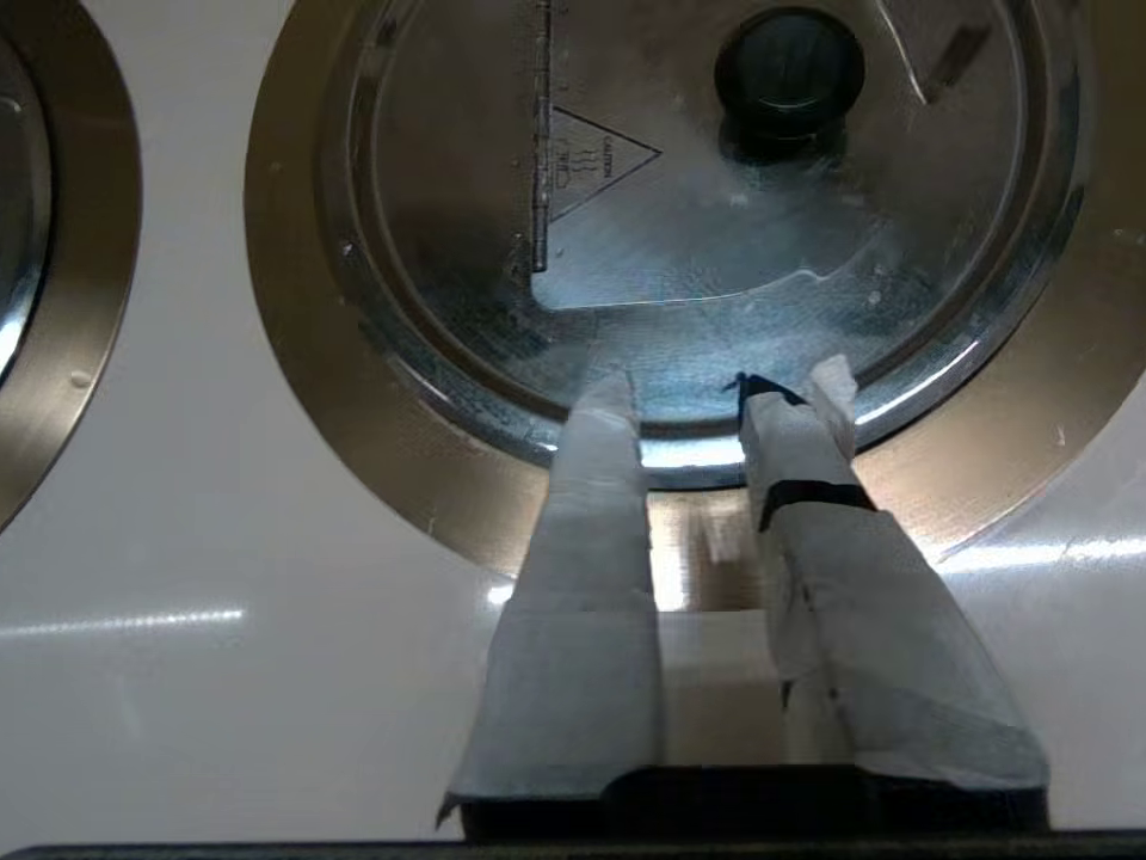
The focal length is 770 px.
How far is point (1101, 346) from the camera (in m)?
0.205
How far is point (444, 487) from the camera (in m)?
0.230
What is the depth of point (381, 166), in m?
0.251
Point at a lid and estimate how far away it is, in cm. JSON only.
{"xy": [702, 192], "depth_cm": 23.7}
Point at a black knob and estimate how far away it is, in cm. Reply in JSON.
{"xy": [793, 57], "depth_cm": 22.3}
